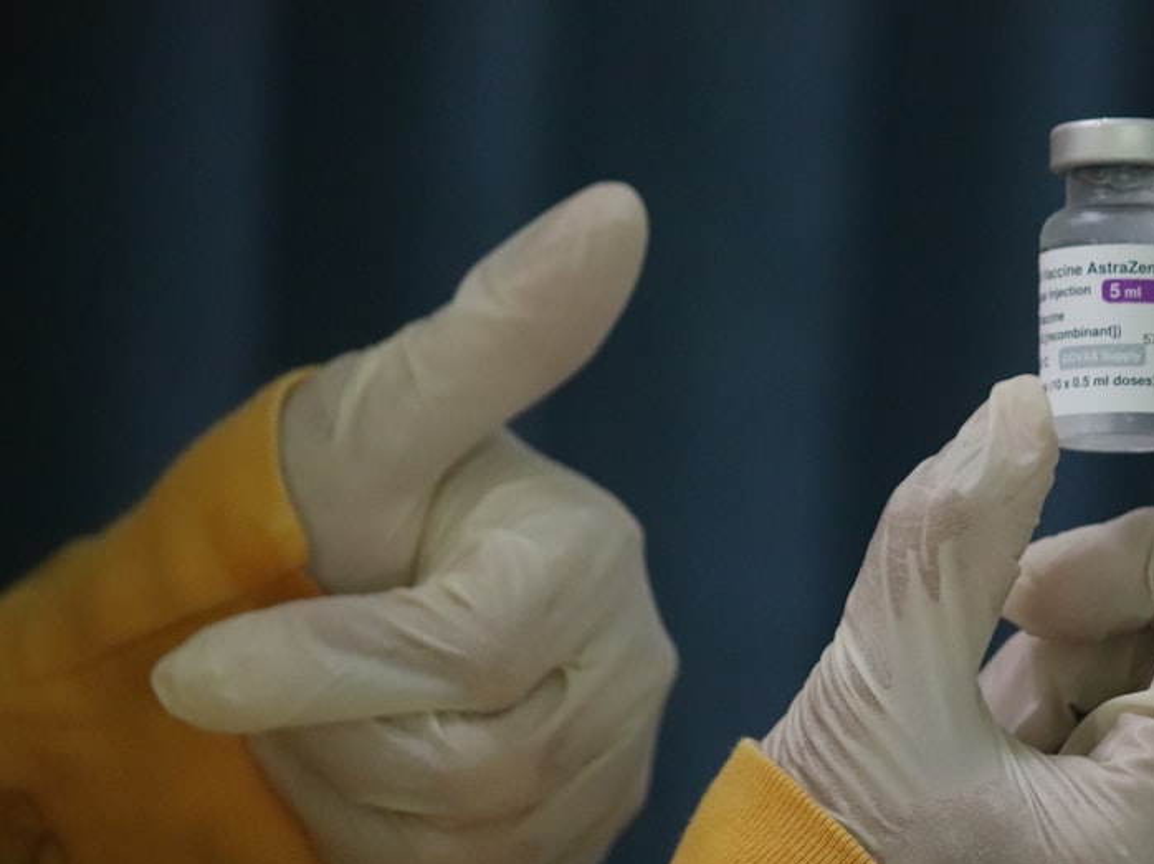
### Distance of the vaccine vial at (1121,288) from the lens? Measure in centimeters. Digits only.
34.8

### I'm trying to figure out if the vial label at (1120,329) or the latex glove at (458,613) is closer to the camera. Which?
vial label

### Depth estimate for the vial cap, please. Measure in centimeters. Digits only.
35.6

### Which sits further from the lens, the spot at (617,418) or the spot at (415,641)?
spot at (617,418)

### How far is the vial cap at (1120,144) from the vial label at (1120,329)? Measure in centimeters. Digits only.
2.8

### Find the depth of the spot at (379,276). Measure in centimeters. Digits only.
53.2

### How far into the scene is the spot at (12,58), counting from the camera? Measure in centimeters. Digits only.
52.9

